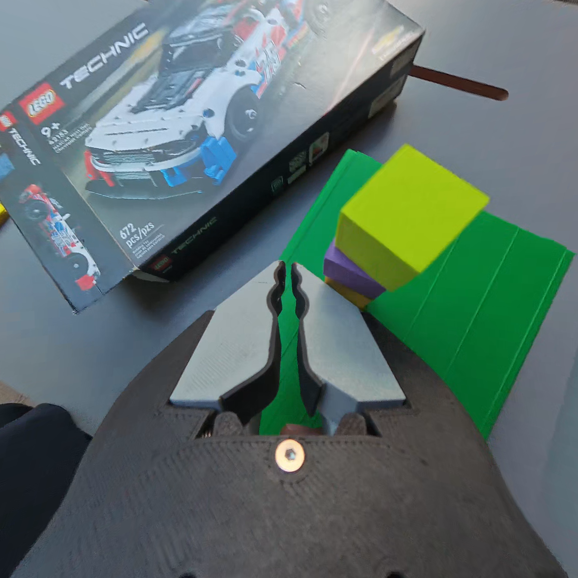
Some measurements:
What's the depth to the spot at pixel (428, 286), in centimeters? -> 17.9
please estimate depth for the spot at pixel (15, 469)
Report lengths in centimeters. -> 21.5
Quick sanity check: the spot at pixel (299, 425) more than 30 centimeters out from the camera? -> No.
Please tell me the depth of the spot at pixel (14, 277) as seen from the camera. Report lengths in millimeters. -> 319
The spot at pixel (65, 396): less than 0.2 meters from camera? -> No.
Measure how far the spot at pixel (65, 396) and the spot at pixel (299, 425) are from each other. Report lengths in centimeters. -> 30.0
